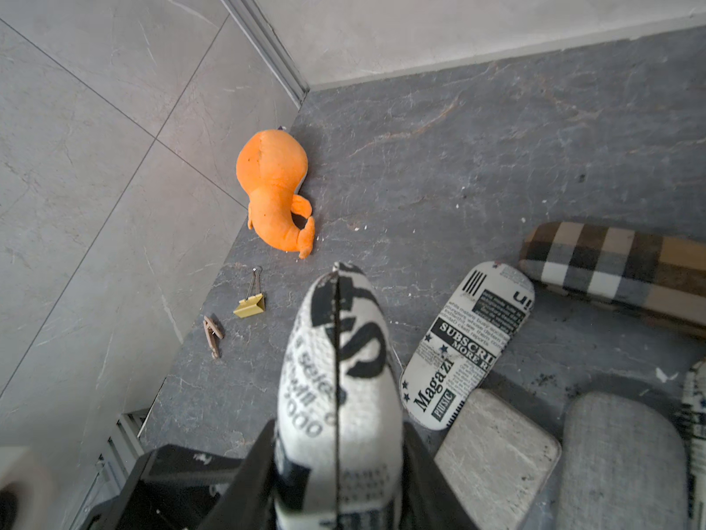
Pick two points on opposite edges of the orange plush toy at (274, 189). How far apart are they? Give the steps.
Real size ≈ 18.2 cm
Edges: (268, 130), (281, 249)
Apparent size = sqrt((281 - 268)^2 + (249 - 130)^2) = 120 px
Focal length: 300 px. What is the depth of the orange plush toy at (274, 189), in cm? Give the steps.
Distance = focal length * real size / apparent size = 300 * 18.2 / 120 = 45.5 cm
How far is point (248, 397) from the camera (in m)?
0.420
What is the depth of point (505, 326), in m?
0.260
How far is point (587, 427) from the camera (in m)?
0.212
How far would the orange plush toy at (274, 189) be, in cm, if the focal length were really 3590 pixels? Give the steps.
Distance = focal length * real size / apparent size = 3590 * 18.2 / 120 = 544.5 cm
